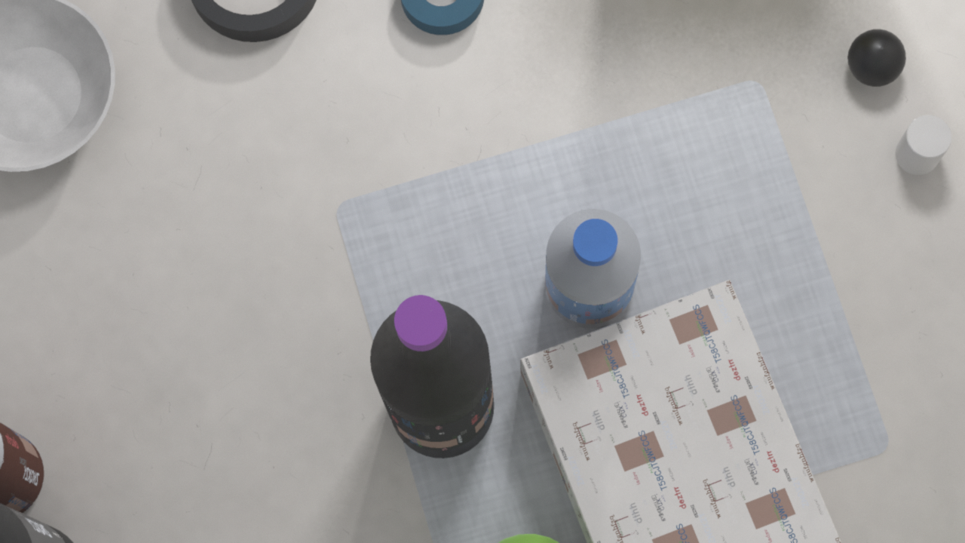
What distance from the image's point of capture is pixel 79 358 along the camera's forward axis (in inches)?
56.72

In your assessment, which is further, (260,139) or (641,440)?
(260,139)

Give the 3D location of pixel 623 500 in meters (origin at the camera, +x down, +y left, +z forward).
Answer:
(0.158, -0.097, 1.350)

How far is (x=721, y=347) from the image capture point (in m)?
1.373

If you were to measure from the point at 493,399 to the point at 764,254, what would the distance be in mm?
232

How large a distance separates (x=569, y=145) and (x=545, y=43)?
84mm

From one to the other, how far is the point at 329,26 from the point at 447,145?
0.132 meters

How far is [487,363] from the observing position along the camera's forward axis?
48.85 inches

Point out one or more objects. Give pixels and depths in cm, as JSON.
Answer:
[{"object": "bottle", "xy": [434, 376], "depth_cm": 120.0}]

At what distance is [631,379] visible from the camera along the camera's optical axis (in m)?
1.369

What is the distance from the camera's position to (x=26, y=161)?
1454mm

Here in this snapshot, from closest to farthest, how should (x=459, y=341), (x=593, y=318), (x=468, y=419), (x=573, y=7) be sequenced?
(x=459, y=341) < (x=468, y=419) < (x=593, y=318) < (x=573, y=7)

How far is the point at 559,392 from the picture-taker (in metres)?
1.368

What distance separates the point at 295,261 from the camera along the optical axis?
1.454m

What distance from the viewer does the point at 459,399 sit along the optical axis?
1.229 meters

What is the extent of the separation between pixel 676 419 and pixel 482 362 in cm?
19.2

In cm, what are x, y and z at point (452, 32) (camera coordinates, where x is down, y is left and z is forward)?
(-18.2, 2.3, 148.9)
